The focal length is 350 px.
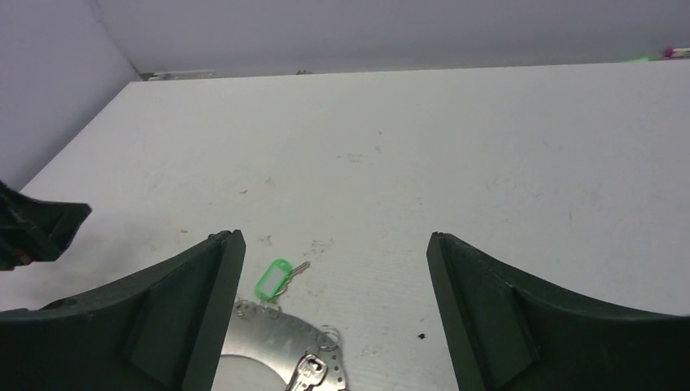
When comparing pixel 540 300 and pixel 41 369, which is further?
pixel 540 300

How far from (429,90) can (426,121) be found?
7.3 centimetres

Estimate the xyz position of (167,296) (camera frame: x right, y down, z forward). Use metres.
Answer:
(-0.043, 0.025, 0.086)

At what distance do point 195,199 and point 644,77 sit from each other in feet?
2.077

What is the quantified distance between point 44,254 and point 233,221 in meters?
0.195

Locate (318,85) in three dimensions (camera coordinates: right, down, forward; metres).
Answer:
(-0.042, -0.192, 0.624)

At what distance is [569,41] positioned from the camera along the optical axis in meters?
0.531

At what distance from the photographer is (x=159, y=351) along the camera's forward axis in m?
0.082

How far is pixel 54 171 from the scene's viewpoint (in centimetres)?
63.0

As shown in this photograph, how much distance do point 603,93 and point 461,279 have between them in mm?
494

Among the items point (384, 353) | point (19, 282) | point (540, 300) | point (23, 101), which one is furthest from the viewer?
point (23, 101)

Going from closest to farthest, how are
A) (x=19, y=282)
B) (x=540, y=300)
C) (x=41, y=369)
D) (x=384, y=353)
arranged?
(x=41, y=369)
(x=540, y=300)
(x=384, y=353)
(x=19, y=282)

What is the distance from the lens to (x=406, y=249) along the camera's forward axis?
37.6 centimetres

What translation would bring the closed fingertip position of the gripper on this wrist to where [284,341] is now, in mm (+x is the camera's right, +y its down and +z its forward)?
(-53, 123, 190)

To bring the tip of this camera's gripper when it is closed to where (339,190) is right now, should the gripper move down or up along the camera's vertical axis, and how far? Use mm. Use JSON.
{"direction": "up", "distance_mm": 24}

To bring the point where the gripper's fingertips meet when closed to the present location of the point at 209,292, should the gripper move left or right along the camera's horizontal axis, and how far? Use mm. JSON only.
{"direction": "left", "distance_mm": 40}

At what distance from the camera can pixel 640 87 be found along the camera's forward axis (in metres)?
0.455

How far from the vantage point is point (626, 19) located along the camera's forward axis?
1.606 feet

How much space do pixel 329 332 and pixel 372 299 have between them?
0.171 ft

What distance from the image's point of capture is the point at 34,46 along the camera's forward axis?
0.638m

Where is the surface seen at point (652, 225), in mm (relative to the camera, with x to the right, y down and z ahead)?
(298, 29, 335)

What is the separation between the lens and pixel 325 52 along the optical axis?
660 mm

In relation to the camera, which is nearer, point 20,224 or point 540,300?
point 540,300

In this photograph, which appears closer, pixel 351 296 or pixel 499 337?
pixel 499 337

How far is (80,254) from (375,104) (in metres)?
0.473

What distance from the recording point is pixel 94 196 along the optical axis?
55.7 centimetres

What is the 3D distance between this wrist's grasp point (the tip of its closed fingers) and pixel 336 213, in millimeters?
279
